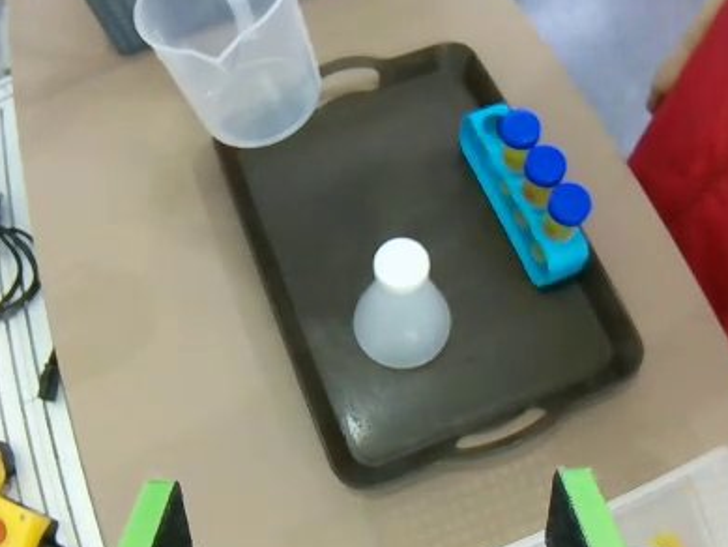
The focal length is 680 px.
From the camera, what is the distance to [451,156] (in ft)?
2.187

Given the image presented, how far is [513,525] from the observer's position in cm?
53.0

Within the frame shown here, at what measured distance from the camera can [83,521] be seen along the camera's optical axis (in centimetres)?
68.4

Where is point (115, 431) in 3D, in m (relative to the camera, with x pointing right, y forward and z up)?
(-0.226, 0.580, -0.143)

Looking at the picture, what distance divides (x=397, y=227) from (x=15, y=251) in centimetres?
50.5

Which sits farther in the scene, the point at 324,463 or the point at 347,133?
the point at 347,133

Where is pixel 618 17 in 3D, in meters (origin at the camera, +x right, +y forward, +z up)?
(0.804, 1.957, 0.814)

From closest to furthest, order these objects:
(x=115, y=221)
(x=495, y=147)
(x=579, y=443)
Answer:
(x=579, y=443) < (x=495, y=147) < (x=115, y=221)

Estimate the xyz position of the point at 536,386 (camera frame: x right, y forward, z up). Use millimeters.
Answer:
(149, 573, -98)

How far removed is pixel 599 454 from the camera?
54.9 centimetres

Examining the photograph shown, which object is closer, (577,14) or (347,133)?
(347,133)

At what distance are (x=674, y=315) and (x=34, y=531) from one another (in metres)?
0.687

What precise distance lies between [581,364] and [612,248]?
0.123 meters

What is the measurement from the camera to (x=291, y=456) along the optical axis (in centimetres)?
56.4

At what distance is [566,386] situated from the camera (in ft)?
1.874

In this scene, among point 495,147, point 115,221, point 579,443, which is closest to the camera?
point 579,443

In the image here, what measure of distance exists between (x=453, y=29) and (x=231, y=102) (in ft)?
1.412

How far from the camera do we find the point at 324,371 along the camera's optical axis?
1.928ft

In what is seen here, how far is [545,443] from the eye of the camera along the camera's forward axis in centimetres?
55.6

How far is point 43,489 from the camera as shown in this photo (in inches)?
27.55

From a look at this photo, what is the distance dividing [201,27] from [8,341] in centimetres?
53.4

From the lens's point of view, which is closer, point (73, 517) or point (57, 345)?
point (57, 345)

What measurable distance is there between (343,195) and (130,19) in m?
0.324
